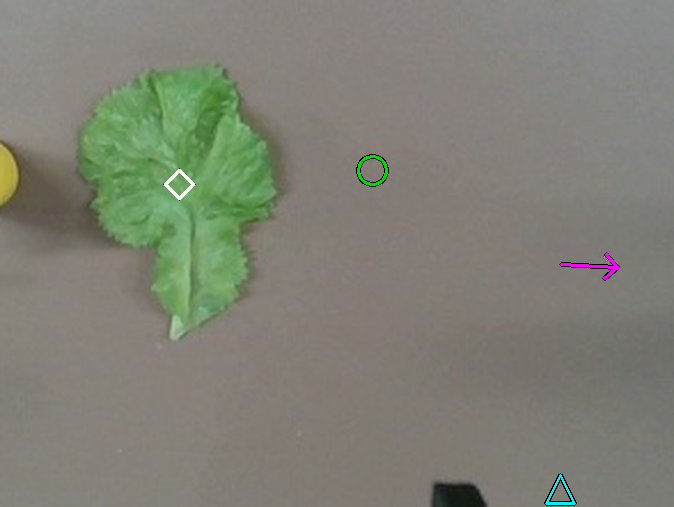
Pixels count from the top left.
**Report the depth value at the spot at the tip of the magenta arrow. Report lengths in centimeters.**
57.2cm.

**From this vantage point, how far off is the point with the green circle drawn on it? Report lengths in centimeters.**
55.2cm.

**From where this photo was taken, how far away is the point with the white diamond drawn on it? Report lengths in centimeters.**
53.6cm.

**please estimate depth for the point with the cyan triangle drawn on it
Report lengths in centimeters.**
60.9cm.

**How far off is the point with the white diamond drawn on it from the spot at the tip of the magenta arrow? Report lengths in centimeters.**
27.5cm.

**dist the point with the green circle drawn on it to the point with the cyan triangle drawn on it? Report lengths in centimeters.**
24.4cm.

